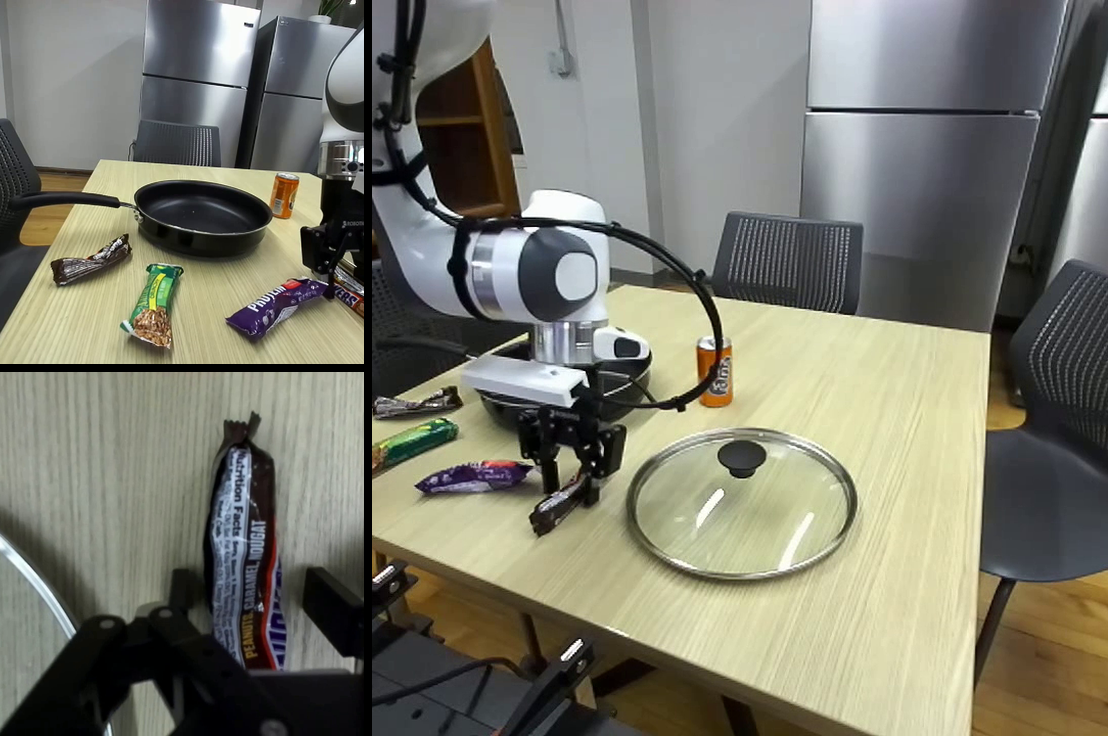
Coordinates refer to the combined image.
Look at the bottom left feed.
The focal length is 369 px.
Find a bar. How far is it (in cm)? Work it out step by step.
Pixel: (243, 523)
Edges: (203, 545), (277, 540)
Span in the image = sqrt((277 - 203)^2 + (545 - 540)^2) = 74 px
Physical span: about 2.9 cm
Distance from the camera = focal length * physical span / span in the image = 369 * 2.9 / 74 = 14.5 cm
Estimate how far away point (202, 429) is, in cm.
16.2
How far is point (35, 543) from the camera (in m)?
0.168
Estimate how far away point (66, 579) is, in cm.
16.9
